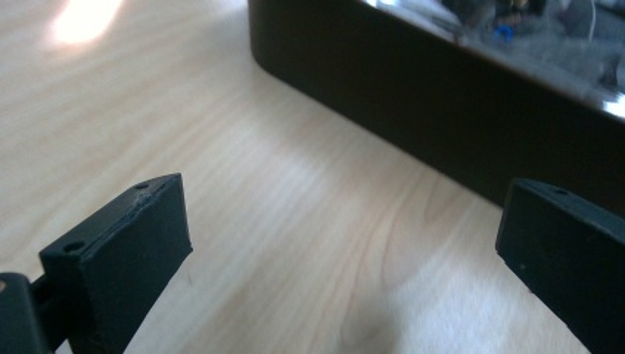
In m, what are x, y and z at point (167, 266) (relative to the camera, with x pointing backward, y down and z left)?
(-0.079, 0.022, 0.036)

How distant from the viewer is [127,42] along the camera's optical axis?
0.200m

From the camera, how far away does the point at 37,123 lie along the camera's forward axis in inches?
6.13

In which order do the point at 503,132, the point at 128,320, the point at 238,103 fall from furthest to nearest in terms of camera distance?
the point at 238,103 > the point at 503,132 > the point at 128,320

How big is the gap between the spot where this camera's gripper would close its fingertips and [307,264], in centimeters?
3.4

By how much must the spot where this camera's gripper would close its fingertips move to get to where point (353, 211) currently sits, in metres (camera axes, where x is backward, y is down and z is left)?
(-0.032, 0.008, -0.009)

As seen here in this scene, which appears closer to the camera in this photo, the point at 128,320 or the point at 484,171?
the point at 128,320

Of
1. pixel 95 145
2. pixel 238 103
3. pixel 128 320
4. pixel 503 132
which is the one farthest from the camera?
pixel 238 103

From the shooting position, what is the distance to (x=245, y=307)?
117 millimetres

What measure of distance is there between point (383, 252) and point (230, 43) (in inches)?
6.44

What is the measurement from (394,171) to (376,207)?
2.4 cm

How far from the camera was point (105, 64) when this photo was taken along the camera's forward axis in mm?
185

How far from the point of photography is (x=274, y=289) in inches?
4.80

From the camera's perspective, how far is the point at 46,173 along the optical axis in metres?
0.140

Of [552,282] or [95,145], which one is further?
[95,145]

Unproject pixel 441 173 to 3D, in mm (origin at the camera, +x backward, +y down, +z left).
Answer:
(-163, -2, -66)

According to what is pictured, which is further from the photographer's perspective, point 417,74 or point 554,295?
point 417,74

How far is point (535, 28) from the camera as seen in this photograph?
0.168 m

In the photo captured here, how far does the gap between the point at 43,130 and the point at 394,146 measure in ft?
0.574

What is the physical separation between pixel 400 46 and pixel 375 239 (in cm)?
8.2

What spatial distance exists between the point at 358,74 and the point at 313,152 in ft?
0.144

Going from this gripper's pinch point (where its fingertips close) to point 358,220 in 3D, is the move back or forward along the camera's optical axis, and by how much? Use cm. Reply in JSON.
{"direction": "forward", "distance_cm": 3.0}

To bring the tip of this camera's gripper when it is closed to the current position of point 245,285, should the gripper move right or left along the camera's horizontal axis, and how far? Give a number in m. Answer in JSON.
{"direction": "left", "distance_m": 0.035}

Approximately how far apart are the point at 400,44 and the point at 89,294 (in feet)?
0.432

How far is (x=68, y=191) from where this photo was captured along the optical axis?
136 mm

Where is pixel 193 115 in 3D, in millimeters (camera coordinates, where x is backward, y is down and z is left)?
(-169, -33, 63)

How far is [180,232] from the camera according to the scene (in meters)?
0.085
